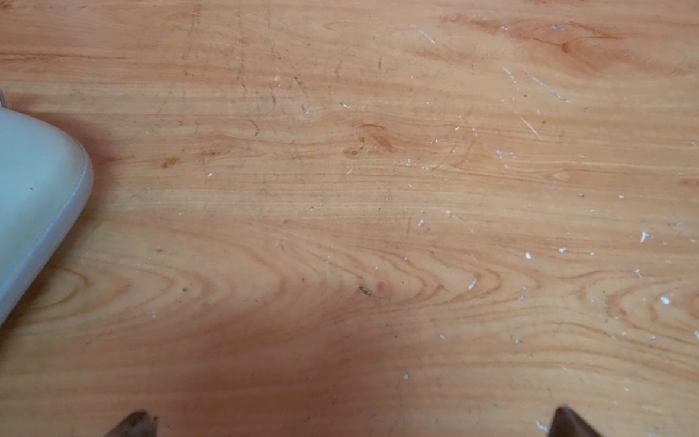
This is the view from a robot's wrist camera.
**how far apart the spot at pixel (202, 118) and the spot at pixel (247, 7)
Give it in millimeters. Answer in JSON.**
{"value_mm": 106}

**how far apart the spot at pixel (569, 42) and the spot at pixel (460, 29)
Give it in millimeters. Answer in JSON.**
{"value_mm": 78}

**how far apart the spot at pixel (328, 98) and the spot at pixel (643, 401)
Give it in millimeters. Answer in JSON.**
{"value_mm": 206}

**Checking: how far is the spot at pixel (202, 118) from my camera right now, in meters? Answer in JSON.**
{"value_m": 0.23}

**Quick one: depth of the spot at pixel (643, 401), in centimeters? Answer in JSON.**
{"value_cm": 17}

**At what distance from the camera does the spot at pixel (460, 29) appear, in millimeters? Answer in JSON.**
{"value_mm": 284}

